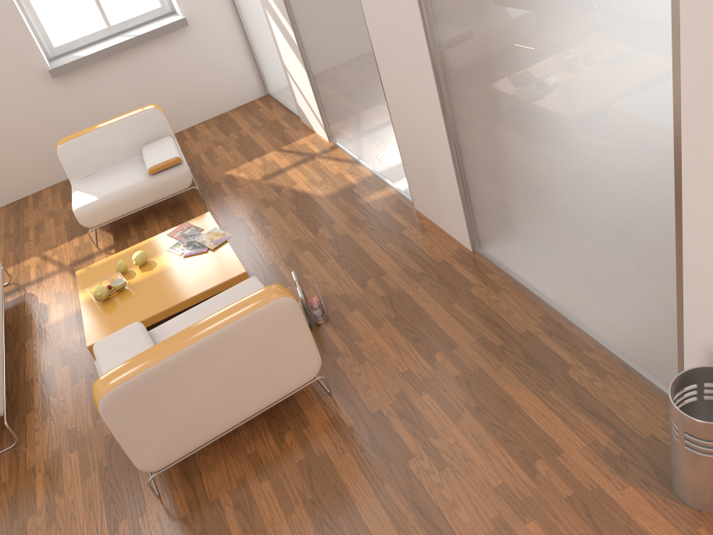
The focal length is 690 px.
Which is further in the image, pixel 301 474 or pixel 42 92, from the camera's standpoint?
pixel 42 92

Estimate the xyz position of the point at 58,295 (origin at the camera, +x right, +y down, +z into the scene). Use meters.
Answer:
(-2.10, 0.20, 4.87)

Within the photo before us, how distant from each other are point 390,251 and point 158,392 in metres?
1.80

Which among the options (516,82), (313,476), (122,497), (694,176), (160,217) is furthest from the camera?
(160,217)

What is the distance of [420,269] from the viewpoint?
3.93 meters

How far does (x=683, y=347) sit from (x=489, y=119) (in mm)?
1265

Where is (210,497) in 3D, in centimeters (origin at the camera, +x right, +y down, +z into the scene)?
(-63, 99, 298)

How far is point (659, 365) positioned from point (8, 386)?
3556 millimetres

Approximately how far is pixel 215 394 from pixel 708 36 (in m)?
2.20

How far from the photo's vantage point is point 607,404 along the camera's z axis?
2.81 meters

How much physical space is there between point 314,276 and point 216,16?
3.72 meters

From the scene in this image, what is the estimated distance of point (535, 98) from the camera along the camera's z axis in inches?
105

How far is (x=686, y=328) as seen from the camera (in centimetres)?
242

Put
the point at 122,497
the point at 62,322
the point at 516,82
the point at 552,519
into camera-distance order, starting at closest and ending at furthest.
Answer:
the point at 552,519 < the point at 516,82 < the point at 122,497 < the point at 62,322

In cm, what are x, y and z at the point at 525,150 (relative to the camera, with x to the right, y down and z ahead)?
(71, -49, 292)

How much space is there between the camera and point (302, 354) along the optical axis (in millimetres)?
3070

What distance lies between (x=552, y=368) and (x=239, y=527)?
1.49 m

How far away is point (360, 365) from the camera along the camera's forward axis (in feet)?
11.2

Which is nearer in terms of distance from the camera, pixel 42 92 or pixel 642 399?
pixel 642 399

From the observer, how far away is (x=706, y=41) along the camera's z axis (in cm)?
179

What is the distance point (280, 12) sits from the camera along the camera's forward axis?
17.5 feet

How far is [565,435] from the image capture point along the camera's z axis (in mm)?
2741

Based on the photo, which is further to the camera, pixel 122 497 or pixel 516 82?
pixel 122 497
